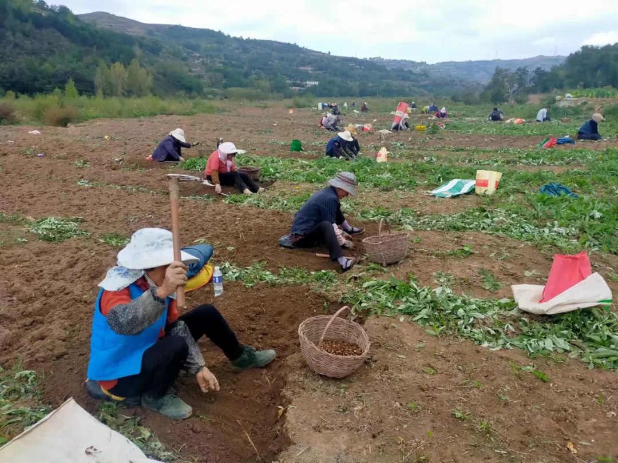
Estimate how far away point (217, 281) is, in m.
4.465
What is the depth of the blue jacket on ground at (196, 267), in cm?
335.7
